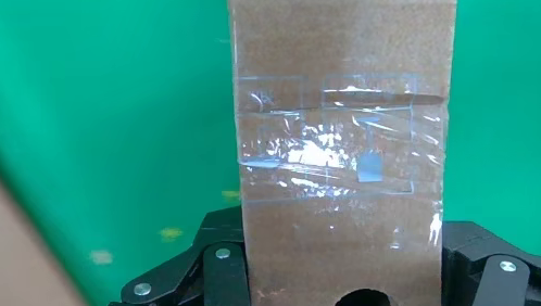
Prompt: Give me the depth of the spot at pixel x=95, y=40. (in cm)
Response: Looks like 39.9 centimeters.

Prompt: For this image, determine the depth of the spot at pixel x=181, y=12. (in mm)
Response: Around 400 millimeters.

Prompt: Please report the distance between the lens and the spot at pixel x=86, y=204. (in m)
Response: Depth: 0.418 meters.

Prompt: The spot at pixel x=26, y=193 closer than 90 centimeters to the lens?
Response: yes

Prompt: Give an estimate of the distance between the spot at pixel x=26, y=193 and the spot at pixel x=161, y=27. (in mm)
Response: I'd say 187 millimeters.

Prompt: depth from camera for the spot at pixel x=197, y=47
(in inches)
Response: It's 15.9 inches away.

